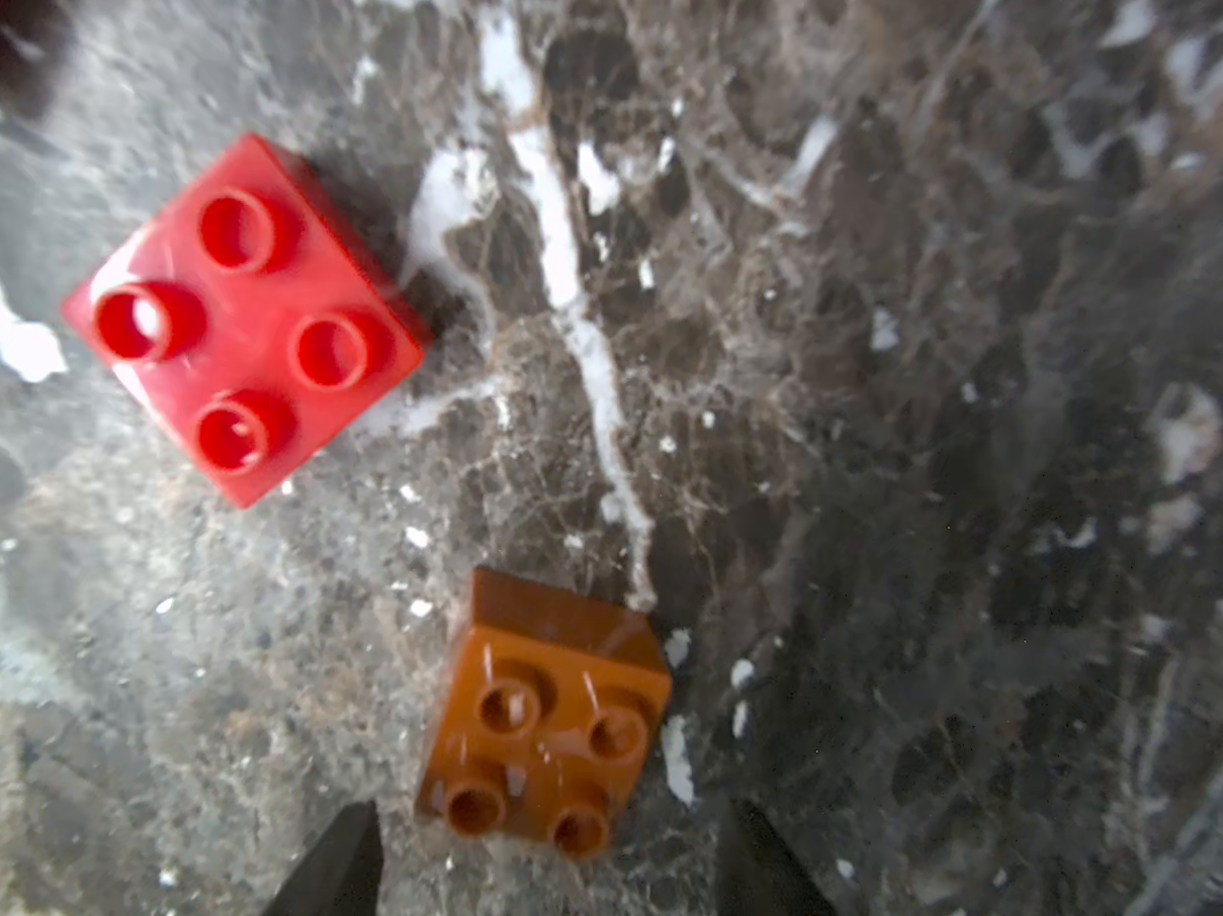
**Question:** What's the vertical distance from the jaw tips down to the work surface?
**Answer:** Roughly 0.029 metres

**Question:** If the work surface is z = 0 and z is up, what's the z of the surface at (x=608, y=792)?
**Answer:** Roughly 0.022 metres

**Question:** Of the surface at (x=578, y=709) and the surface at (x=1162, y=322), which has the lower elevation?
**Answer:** The surface at (x=1162, y=322)

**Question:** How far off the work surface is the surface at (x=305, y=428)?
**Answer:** Roughly 0.018 metres

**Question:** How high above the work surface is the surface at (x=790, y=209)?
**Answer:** Roughly 0.000 metres

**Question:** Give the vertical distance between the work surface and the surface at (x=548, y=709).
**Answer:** Roughly 0.022 metres

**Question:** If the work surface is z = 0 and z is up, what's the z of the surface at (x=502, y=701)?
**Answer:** Roughly 0.021 metres

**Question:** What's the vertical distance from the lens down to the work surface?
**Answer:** Roughly 0.106 metres

